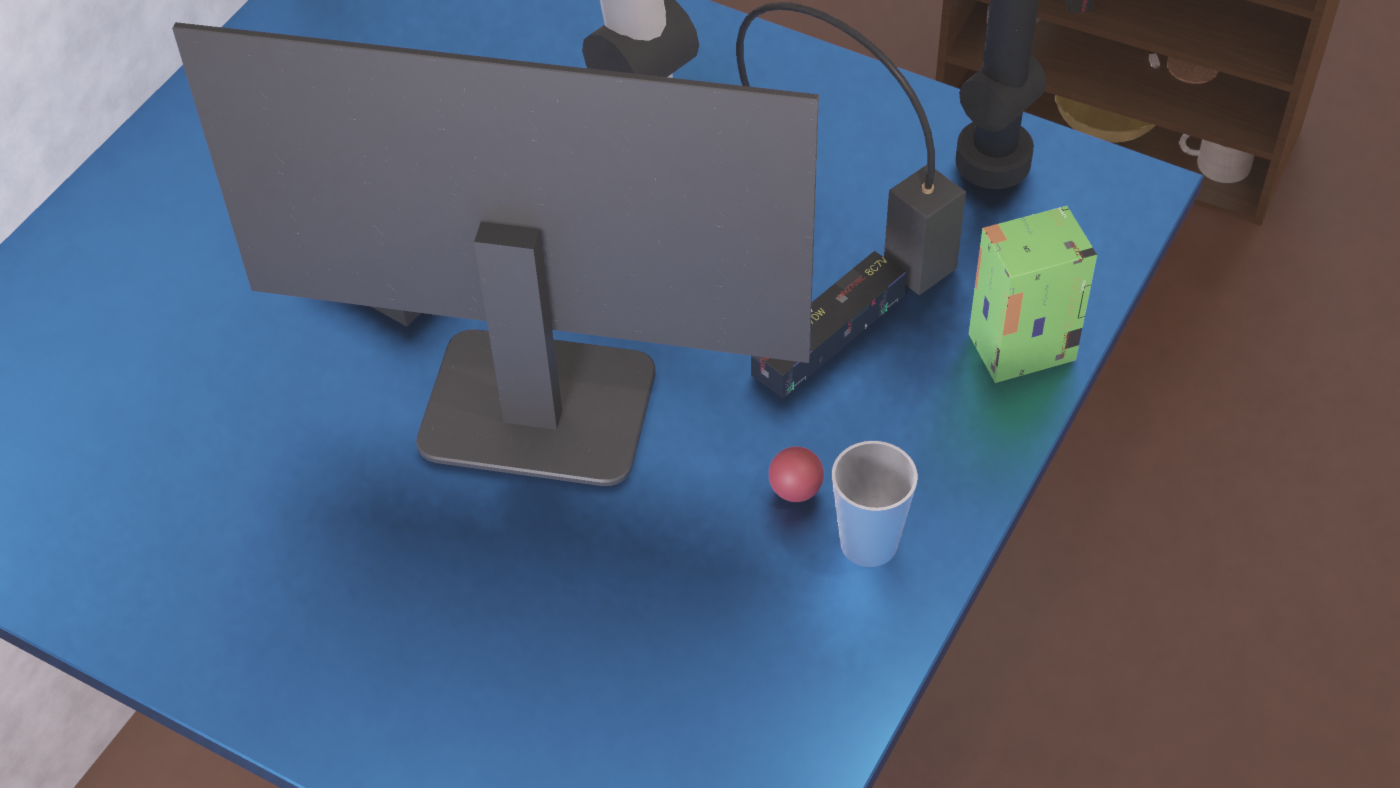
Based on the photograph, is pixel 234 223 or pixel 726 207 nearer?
pixel 726 207

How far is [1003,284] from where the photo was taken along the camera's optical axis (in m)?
1.949

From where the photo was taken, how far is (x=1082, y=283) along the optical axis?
1968 mm

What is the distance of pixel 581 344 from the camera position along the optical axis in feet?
6.833

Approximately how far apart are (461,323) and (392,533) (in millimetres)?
269

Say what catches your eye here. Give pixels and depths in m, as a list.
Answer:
- ball [796, 474]: 1.928 m
- monitor [517, 223]: 1.820 m

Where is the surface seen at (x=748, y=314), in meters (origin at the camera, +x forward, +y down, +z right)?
(1.861, -0.074, 0.045)

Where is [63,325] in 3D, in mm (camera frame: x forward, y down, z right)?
(2127, -72, -673)

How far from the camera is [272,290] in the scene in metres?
1.965

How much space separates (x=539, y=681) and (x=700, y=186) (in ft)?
1.580

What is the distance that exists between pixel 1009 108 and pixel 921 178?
138 mm

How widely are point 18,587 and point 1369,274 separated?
2.247 metres

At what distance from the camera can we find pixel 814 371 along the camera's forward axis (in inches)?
81.29

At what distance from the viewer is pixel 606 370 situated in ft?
6.762

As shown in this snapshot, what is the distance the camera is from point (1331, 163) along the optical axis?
11.296 feet

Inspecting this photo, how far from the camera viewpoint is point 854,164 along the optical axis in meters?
2.247

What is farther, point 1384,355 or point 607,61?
point 1384,355

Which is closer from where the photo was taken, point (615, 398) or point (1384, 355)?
point (615, 398)
